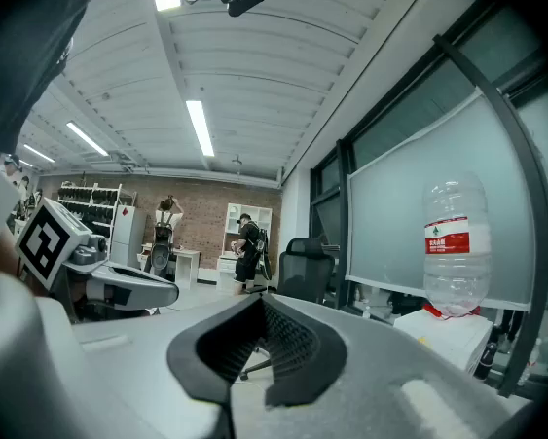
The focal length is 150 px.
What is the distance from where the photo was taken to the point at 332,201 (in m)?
2.069

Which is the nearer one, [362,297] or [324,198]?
[362,297]

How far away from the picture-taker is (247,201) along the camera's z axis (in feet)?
11.041

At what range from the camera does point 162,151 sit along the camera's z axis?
244.1 cm

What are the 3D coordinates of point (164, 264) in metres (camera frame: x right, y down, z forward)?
(-1.861, 0.762, 2.060)

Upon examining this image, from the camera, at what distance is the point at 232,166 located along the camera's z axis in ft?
10.595

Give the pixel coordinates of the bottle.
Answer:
[456, 247]

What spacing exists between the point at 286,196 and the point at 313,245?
2.053 metres

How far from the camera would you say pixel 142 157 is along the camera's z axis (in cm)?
253.4

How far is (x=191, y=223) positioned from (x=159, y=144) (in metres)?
1.807

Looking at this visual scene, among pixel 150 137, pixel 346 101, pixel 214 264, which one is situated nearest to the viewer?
pixel 346 101

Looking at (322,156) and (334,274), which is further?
(322,156)

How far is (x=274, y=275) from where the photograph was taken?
315.1 centimetres

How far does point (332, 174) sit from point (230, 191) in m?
2.240

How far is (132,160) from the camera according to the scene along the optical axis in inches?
92.64

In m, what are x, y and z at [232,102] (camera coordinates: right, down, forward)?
(-0.517, -1.522, 1.581)

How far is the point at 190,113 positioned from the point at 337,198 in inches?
84.25

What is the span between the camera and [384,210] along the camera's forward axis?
1.170 metres
